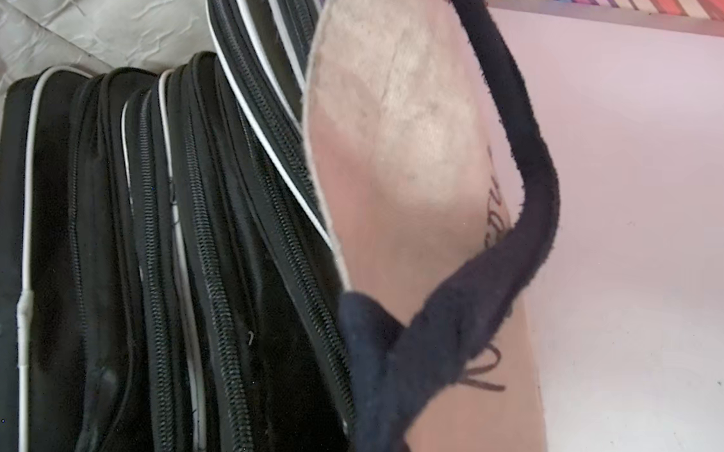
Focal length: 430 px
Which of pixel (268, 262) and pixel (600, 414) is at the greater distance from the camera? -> Pixel (600, 414)
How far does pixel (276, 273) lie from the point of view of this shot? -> Roughly 172 millimetres
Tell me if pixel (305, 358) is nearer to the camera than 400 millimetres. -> Yep
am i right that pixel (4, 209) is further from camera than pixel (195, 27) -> Nope
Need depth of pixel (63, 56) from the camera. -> Roughly 237 millimetres
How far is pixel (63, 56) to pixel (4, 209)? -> Roughly 86 millimetres
